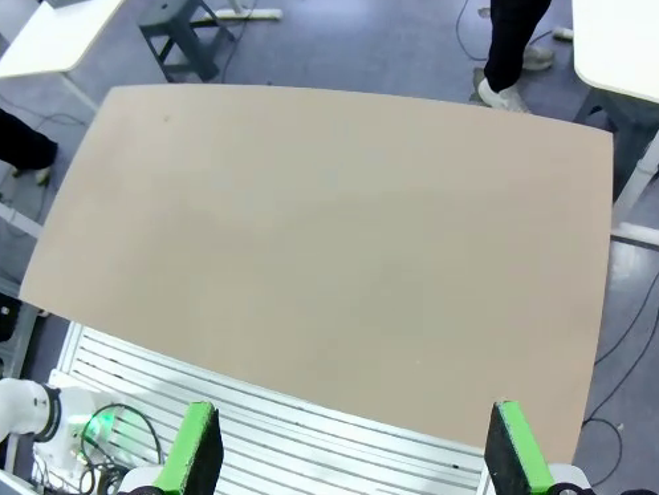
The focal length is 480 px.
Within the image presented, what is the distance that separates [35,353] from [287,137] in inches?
75.54

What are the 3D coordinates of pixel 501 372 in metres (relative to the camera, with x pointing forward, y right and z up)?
(0.685, 0.263, -0.187)

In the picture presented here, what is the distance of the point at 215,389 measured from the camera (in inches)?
36.69

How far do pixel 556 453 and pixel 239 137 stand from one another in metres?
0.828

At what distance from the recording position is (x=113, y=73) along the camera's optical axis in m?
2.620

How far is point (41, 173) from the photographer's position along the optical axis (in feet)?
7.807

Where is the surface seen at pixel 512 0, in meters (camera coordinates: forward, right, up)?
(1.296, 0.561, 0.780)

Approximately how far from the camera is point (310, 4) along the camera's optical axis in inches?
95.06

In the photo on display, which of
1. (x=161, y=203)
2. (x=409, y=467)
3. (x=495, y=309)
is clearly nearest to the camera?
(x=495, y=309)

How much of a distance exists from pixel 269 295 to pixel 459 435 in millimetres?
392

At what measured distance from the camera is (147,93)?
1.112 metres

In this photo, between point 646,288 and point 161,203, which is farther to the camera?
point 646,288

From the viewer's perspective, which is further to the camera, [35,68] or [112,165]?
[35,68]

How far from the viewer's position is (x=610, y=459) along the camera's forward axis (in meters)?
1.296

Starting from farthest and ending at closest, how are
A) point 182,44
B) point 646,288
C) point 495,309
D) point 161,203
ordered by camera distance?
point 182,44
point 646,288
point 161,203
point 495,309

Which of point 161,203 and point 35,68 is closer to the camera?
point 161,203

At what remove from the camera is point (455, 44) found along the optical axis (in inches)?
81.62

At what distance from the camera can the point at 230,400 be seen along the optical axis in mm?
916

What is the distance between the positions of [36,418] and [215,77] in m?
1.989

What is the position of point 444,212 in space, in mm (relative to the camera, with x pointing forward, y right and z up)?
(804, 196, 60)

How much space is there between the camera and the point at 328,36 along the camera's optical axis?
2.281 m

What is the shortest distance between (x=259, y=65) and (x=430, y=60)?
849 mm

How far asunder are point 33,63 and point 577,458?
2.282 meters
